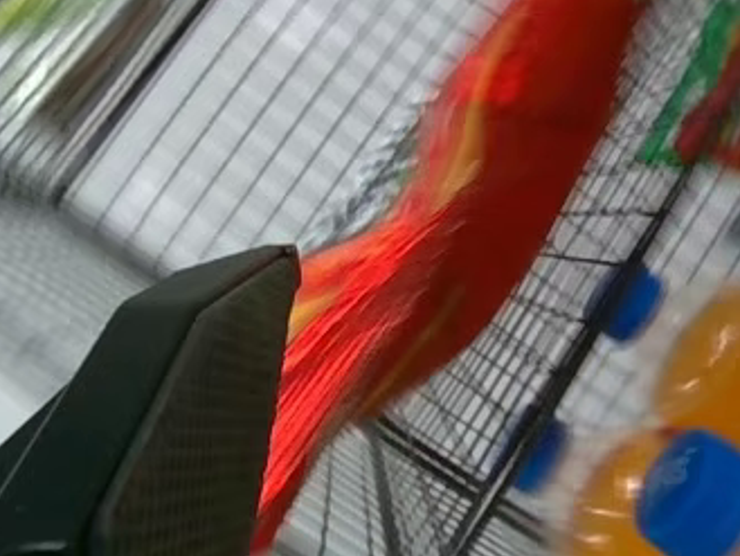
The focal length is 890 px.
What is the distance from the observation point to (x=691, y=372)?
0.312m

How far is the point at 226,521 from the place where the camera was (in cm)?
8.4

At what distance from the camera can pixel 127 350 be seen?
0.260 ft

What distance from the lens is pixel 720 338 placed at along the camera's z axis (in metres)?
0.312

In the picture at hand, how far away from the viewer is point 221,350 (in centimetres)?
8.3

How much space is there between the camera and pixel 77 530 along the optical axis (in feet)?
0.208

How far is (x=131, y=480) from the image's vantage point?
0.068m

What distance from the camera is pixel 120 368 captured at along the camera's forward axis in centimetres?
7.7

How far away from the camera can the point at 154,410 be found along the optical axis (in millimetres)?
71
